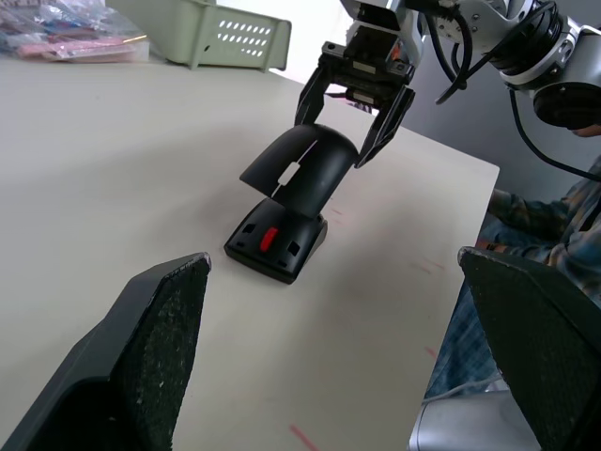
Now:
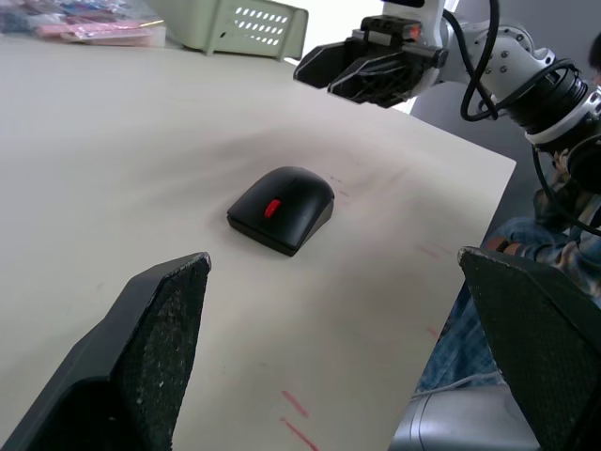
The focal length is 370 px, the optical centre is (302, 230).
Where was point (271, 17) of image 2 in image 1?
[255, 29]
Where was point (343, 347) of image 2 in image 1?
[347, 378]
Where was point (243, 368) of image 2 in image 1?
[250, 409]
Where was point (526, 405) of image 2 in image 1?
on the gripper
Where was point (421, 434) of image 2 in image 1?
[419, 443]
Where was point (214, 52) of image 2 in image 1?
[199, 65]
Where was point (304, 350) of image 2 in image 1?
[309, 385]
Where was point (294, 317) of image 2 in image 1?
[296, 349]
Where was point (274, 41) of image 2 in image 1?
[258, 53]
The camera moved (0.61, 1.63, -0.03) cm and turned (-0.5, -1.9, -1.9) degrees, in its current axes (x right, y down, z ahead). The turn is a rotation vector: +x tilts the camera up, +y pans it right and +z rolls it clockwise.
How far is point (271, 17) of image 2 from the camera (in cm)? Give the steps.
Match in image 1: (255, 29)
Lens distortion: small
Without the rotation = (255, 29) rotated by (0.5, 1.9, 1.9) degrees = (274, 24)
Parallax in y = 24 - 17 = 7 px, too small to triangulate
Estimated depth ≈ 74.7 cm
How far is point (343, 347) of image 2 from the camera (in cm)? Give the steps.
Match in image 1: (347, 378)
Lens distortion: small
Without the rotation = (347, 378) rotated by (0.5, 1.9, 1.9) degrees = (354, 377)
Parallax in y = 377 - 347 = 30 px
Pixels from centre = 377 - 230 = 147 px
Depth = (focal length · move down - pixels from centre · move ahead) / parallax = (370 · 1.63 - 147 · (-0.03)) / 30 = (603.1 - (-4.41)) / 30 = 607.51 / 30 = 20.3 cm
